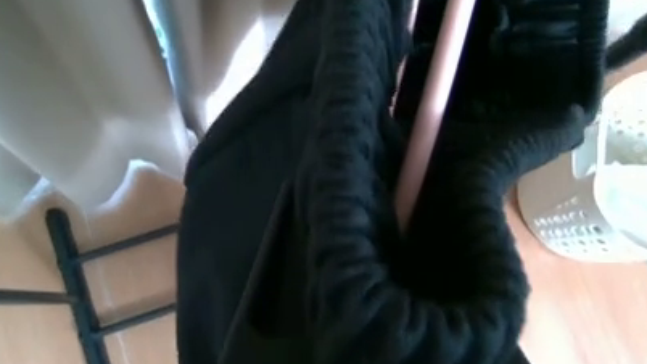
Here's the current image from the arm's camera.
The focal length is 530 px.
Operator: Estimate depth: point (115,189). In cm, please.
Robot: 116.6
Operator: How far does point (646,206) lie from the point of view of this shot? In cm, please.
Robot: 110.8
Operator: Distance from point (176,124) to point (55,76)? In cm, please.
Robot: 23.6
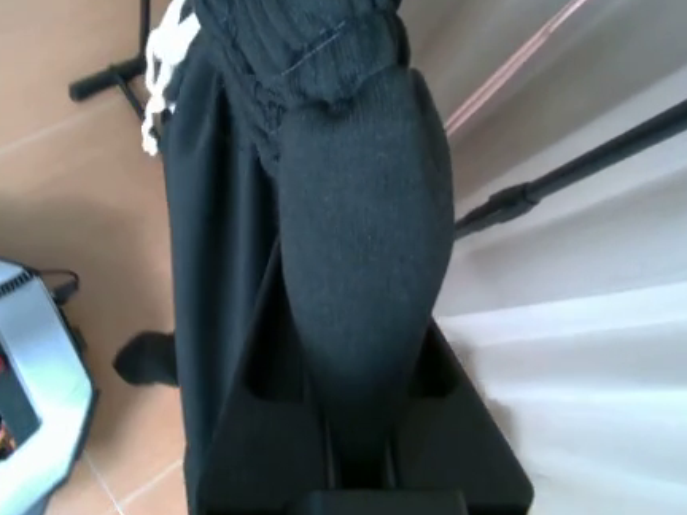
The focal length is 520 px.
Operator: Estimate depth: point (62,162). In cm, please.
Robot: 117.6
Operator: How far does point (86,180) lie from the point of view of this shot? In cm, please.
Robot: 118.8
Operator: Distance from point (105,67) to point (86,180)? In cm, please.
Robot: 30.9
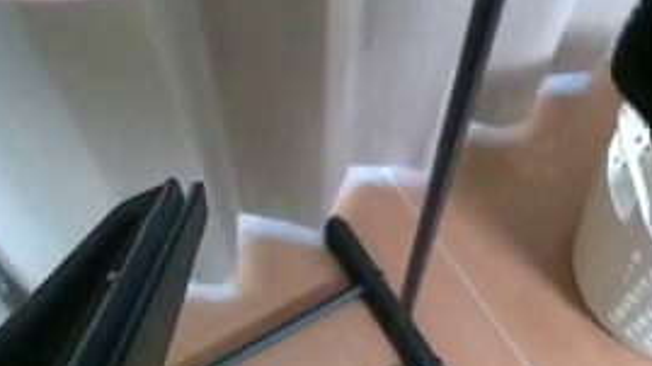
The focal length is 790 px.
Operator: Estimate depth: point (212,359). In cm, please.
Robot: 117.3
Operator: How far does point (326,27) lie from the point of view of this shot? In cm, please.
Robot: 85.2
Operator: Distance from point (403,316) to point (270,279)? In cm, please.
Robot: 22.9
